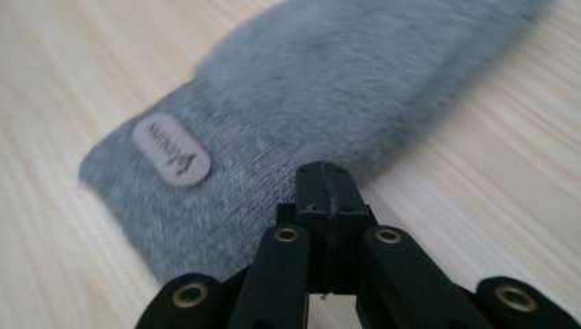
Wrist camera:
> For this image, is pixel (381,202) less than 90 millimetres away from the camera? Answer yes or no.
no
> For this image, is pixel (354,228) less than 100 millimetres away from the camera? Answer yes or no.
yes
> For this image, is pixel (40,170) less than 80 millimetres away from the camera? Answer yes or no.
no
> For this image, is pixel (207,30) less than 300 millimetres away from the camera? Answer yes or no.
yes
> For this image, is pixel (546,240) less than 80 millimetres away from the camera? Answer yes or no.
no
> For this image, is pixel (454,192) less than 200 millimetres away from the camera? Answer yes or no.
yes
